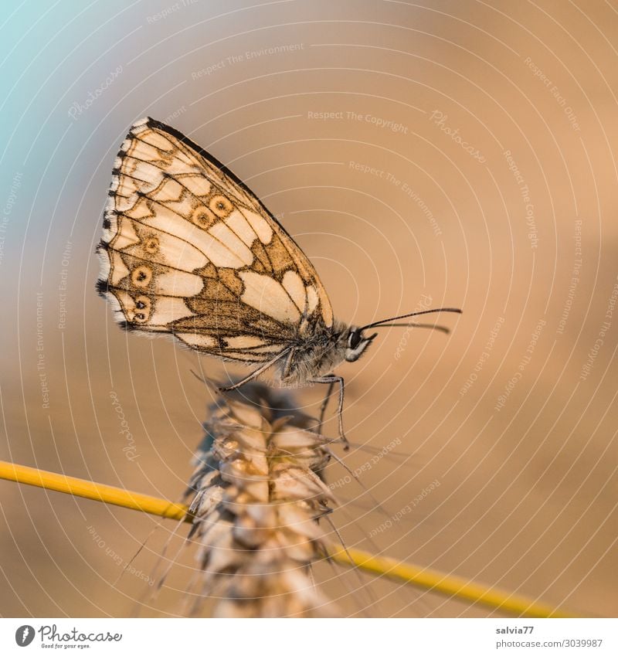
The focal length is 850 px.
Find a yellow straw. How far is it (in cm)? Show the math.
Position in the image: (446, 583)
Opposite edges: (332, 553), (573, 616)
Size in the image = √((573 − 332)² + (616 − 553)²) = 249 px
True size ≈ 2.7 cm
Distance = focal length × true size / size in the image = 850 × 2.7 / 249 = 9.2 cm
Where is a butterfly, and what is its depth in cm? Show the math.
Position in the image: (218, 266)
Opposite edges: (113, 170), (344, 439)
Size in the image = √((344 − 113)² + (439 − 170)²) = 355 px
True size ≈ 4.4 cm
Distance = focal length × true size / size in the image = 850 × 4.4 / 355 = 10.5 cm
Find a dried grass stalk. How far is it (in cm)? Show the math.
Position in the image: (261, 506)
Opposite edges: (256, 383), (263, 615)
Size in the image = √((263 − 256)² + (615 − 383)²) = 232 px
True size ≈ 2.2 cm
Distance = focal length × true size / size in the image = 850 × 2.2 / 232 = 8.1 cm
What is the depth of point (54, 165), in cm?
10.5
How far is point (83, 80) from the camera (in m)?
0.10
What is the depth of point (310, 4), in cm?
11.0
